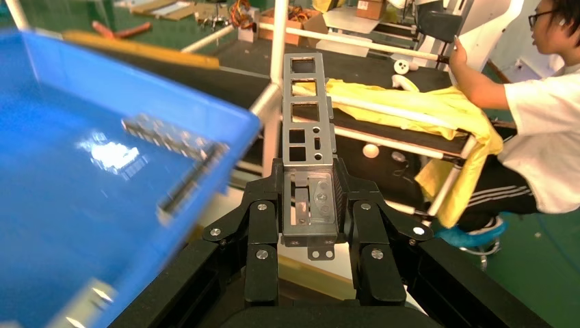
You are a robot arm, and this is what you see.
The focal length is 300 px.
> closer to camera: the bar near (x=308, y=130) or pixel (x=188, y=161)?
The bar near (x=308, y=130) sits closer.
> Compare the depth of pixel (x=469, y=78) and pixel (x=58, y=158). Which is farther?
Pixel (x=469, y=78), I'd say.
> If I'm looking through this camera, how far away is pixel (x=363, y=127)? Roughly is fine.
Depth: 107 centimetres.
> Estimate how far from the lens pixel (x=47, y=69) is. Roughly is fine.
Pixel (x=47, y=69) sits about 41 centimetres away.
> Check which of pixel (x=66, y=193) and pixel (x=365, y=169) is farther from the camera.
Pixel (x=365, y=169) is the more distant one.
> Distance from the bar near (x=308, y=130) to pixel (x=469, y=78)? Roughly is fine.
136 centimetres
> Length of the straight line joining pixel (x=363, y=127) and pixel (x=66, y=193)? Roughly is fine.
roughly 93 centimetres
